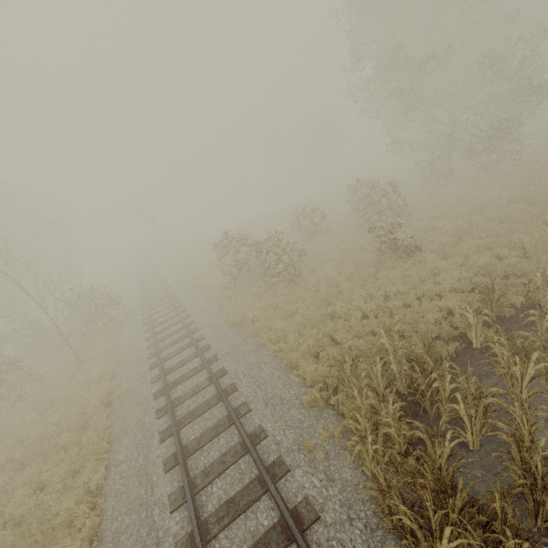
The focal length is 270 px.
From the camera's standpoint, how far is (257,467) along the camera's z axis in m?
5.99

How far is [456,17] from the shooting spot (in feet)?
66.1

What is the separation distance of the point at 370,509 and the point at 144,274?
28328mm

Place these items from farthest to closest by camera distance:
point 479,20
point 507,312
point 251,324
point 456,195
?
point 479,20, point 456,195, point 251,324, point 507,312

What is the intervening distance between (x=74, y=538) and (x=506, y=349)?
11102 millimetres

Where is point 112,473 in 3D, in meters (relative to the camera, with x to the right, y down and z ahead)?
(-4.43, 5.47, 7.52)

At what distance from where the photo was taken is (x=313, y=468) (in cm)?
570

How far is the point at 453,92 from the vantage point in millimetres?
19453

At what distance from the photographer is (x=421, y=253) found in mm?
12320

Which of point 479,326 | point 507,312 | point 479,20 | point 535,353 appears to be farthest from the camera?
point 479,20

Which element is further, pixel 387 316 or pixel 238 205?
pixel 238 205

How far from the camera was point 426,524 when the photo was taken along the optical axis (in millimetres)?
3863

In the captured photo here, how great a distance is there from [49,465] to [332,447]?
892 centimetres

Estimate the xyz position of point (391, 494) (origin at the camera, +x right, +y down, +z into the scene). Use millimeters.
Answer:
(1684, 3154, 3920)

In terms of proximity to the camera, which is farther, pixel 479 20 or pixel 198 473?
pixel 479 20

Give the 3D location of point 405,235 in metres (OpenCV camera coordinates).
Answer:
(6.00, -1.78, 12.51)

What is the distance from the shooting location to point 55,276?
31359 mm

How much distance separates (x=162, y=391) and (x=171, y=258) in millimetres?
26396

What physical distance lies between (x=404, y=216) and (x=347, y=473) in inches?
632

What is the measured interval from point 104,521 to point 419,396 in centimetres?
799

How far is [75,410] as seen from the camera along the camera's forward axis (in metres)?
11.0

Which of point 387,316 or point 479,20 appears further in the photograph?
point 479,20

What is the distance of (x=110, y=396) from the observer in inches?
441
